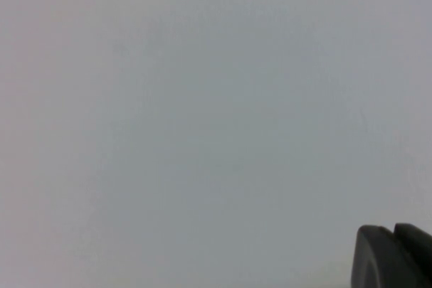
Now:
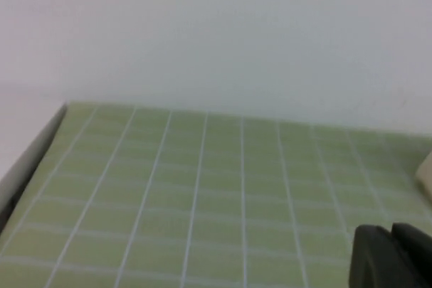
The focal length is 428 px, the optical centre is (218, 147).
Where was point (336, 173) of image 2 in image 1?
out of view
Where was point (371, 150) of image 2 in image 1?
out of view
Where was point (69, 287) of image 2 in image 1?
out of view
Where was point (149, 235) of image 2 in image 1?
out of view
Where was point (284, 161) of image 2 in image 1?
out of view
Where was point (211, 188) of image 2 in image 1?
out of view
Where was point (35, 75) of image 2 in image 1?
out of view
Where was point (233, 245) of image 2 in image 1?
out of view
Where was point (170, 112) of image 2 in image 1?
out of view
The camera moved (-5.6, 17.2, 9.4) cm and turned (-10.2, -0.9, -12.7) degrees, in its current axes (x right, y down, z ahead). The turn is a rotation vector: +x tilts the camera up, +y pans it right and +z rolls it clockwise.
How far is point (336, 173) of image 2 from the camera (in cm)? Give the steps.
Same point in image 1: out of view, so can't triangulate
Depth ≈ 52.0 cm
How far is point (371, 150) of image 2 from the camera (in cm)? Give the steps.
Same point in image 1: out of view, so can't triangulate
Depth ≈ 59.0 cm
